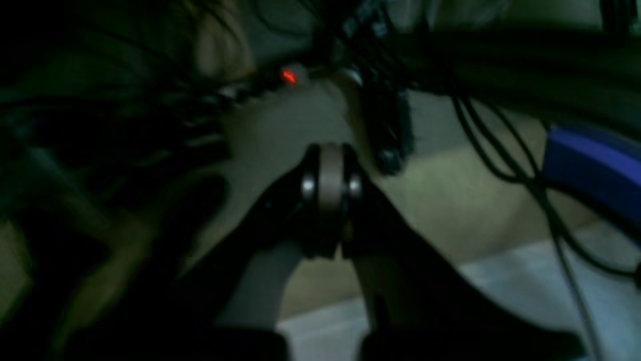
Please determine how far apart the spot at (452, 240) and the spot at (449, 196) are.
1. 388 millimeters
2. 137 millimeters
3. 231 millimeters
2.
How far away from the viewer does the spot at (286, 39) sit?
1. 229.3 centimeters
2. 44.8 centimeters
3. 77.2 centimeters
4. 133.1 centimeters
2.
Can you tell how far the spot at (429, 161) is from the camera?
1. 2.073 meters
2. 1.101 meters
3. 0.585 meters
3.
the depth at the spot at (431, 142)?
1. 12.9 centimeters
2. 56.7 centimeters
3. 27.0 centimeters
2.
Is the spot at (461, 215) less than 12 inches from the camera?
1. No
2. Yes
1.
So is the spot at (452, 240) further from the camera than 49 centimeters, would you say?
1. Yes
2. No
1.
